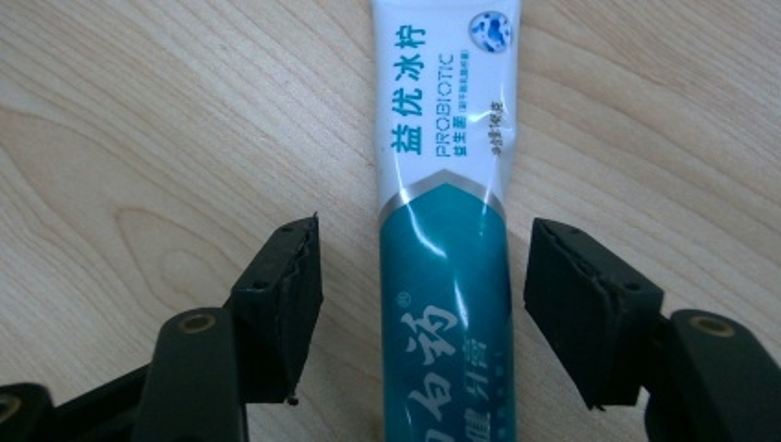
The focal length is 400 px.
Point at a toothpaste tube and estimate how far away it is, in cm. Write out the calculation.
Position in the image: (446, 229)
Endpoints: (382, 221), (505, 221)
Size in the image = 505 - 382 = 123 px
Physical size ≈ 3.1 cm
Distance from the camera = focal length · physical size / size in the image = 400 · 3.1 / 123 = 10.1 cm
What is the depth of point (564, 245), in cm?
8.0
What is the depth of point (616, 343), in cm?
6.7
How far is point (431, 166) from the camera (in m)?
0.101
